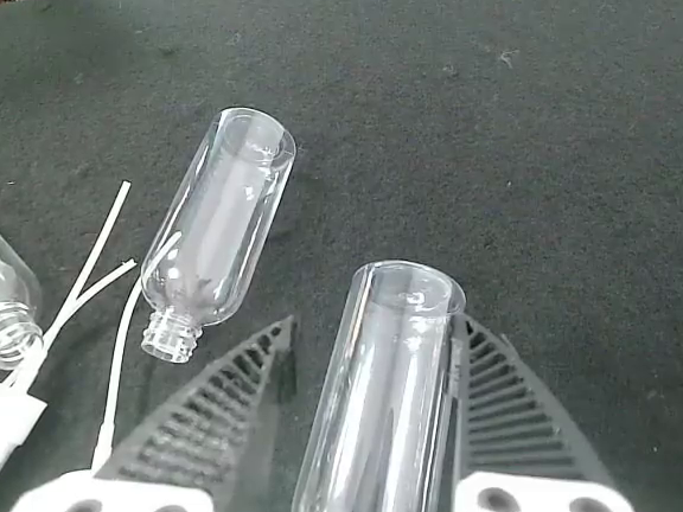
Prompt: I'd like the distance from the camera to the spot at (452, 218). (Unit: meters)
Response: Maybe 0.226 meters.

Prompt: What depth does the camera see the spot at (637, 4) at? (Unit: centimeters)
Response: Estimated at 27.6 centimeters.

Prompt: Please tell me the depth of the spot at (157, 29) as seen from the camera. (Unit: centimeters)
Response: Depth: 33.0 centimeters.

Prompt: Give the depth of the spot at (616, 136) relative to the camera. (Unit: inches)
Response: Estimated at 9.2 inches.

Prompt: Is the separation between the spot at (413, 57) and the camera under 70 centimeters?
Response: Yes.

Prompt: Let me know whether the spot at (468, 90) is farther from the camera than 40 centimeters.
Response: No.

